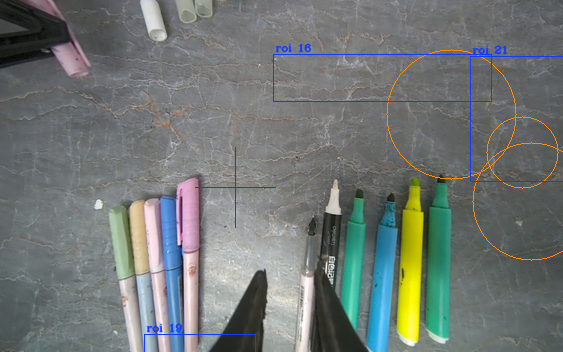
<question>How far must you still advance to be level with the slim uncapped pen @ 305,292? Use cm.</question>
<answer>4.0</answer>
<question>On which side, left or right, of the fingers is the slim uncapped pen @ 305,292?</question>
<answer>right</answer>
